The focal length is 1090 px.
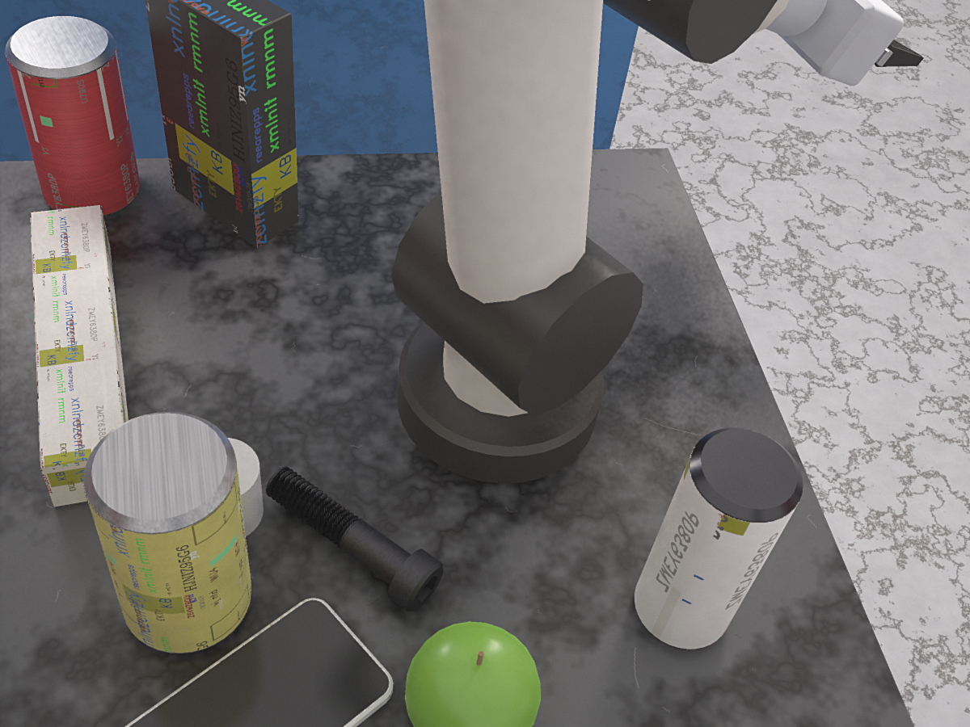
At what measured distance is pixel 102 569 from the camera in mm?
580

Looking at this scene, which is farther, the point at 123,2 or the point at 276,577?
the point at 123,2

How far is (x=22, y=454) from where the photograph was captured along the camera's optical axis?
622 millimetres

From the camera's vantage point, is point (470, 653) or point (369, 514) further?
point (369, 514)

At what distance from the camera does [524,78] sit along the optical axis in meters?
0.43

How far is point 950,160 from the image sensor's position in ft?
7.97

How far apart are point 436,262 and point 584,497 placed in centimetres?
17.0

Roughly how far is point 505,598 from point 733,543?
0.15m

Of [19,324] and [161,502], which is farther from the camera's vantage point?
[19,324]

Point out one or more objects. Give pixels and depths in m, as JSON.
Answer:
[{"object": "box", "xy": [229, 110], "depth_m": 0.677}]

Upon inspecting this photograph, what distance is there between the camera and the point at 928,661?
5.246ft

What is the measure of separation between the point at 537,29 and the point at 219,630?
1.089 ft

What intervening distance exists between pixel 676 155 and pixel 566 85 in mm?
1960

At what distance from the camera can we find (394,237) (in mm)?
773

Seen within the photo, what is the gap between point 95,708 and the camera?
0.53 metres

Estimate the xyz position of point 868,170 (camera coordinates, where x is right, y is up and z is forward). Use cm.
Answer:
(83.9, 42.2, 237.3)

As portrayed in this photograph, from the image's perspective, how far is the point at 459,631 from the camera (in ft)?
1.70

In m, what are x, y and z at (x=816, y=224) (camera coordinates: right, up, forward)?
(0.683, 0.285, 2.233)
